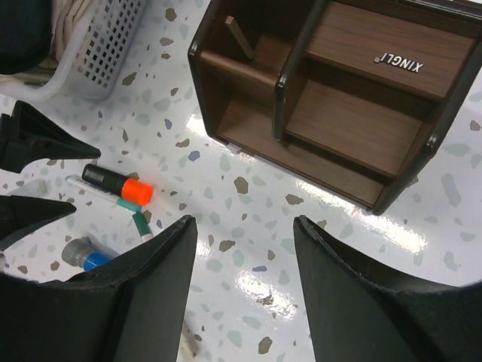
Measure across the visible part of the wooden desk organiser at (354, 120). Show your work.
Physical size ≈ 19.6 cm
Opposite edges: (200, 107), (459, 107)
Size in the image = 459 - 200 = 259 px
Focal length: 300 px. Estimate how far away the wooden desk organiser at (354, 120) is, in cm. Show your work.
Depth = focal length · physical size / size in the image = 300 · 19.6 / 259 = 22.7 cm
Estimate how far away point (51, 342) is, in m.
0.046
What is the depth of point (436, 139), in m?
0.173
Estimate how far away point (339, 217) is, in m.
0.309
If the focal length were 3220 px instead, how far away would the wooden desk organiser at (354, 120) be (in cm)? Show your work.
Depth = focal length · physical size / size in the image = 3220 · 19.6 / 259 = 243.7 cm
